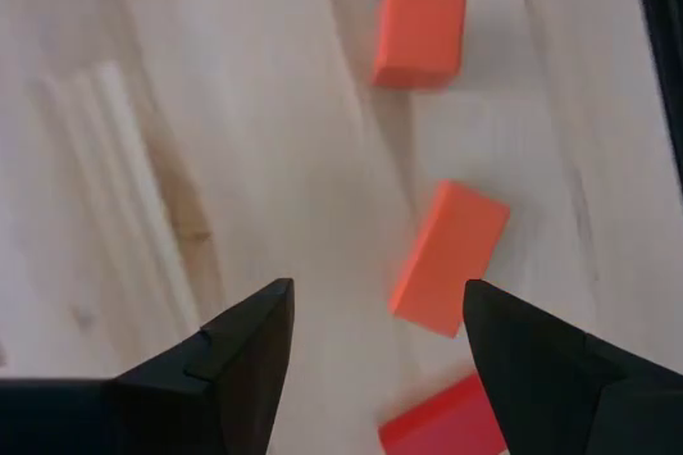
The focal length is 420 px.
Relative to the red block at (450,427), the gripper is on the left.
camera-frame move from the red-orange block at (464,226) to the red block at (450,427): 0.00m left, 0.09m down and 0.01m forward
